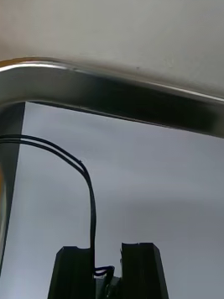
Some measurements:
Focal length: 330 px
Tell me if the spot at pixel (185,20) is farther away than the spot at pixel (93,221). Answer yes or no. Answer: no
What's the depth of the spot at pixel (141,9) in this frame, in mm? A rough figure will do. Answer: 109 millimetres
How far away from the viewer does the spot at pixel (177,75) sit, in mm? A rough figure will do. Answer: 121 millimetres
What is the depth value of the spot at pixel (46,54), in mm? A rough figure will do. Answer: 115 millimetres
The spot at pixel (48,17) is it farther from camera than the spot at pixel (125,181)? Answer yes or no. Answer: no
